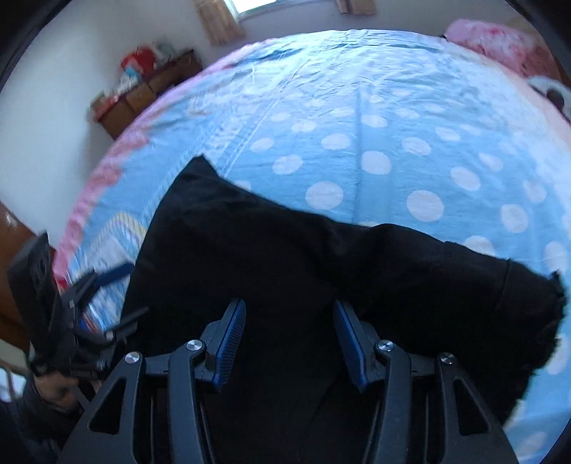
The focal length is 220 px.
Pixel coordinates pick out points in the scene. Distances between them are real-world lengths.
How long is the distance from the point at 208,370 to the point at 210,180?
161mm

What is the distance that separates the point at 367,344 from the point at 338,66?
0.49 metres

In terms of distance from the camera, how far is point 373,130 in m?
0.20

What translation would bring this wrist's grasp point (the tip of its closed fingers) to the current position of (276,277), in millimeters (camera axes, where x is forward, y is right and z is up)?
(1, -8, 18)

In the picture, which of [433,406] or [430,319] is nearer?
[433,406]

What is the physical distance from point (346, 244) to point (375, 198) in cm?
6.1

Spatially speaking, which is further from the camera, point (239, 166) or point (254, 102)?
point (254, 102)

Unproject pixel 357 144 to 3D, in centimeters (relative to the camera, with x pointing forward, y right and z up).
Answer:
(19.4, 7.0, 10.0)

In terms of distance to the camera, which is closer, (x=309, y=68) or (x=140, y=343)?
(x=140, y=343)

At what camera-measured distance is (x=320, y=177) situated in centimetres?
18.6

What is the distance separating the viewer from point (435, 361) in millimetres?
62

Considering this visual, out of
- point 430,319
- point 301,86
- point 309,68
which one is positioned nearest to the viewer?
point 430,319

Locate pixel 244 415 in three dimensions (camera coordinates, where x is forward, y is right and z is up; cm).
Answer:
(10.1, -2.6, -10.3)

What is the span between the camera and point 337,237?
129 mm

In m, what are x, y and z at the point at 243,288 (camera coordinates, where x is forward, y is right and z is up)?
(0.134, -0.028, -0.027)

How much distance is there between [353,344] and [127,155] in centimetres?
59.6

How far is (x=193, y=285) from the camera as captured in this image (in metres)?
0.14

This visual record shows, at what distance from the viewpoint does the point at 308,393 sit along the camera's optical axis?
102 mm

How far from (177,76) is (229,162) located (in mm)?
2183

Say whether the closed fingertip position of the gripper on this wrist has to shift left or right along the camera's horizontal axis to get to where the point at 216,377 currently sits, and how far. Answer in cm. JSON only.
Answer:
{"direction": "left", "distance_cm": 2.5}

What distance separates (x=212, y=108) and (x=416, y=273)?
18.45 inches

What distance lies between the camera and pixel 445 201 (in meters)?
0.14

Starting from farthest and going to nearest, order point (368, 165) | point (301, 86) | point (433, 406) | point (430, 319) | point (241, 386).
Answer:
point (301, 86), point (368, 165), point (241, 386), point (430, 319), point (433, 406)

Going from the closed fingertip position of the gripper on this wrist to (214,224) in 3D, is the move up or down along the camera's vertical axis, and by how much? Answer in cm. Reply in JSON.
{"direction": "up", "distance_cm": 5.1}

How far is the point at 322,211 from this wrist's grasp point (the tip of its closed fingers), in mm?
78

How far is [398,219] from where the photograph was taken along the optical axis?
144mm

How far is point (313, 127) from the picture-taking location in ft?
0.76
